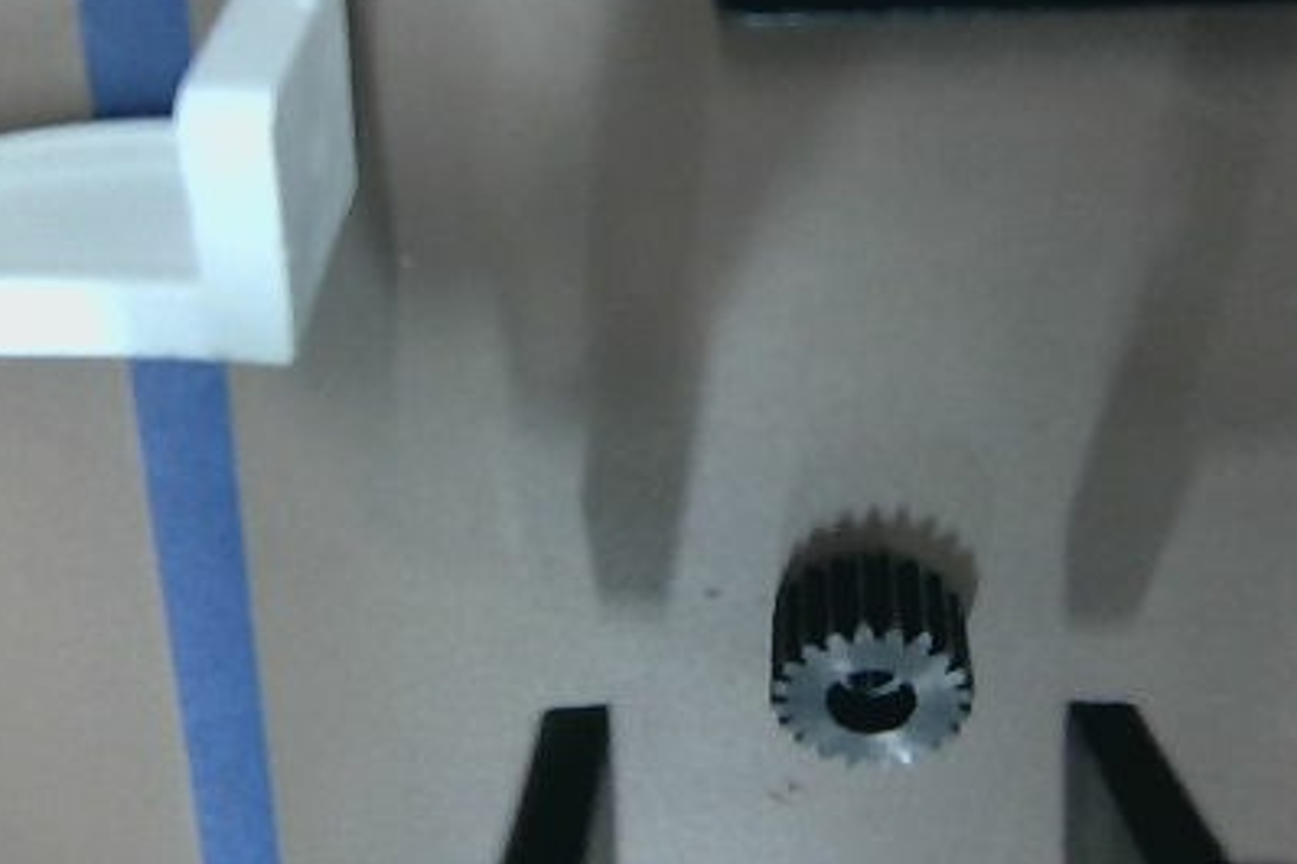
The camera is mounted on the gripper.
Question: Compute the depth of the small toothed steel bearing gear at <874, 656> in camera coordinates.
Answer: The depth is 15.5 centimeters.

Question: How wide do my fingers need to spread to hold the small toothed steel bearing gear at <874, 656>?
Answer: I'd put it at 2.0 centimeters.

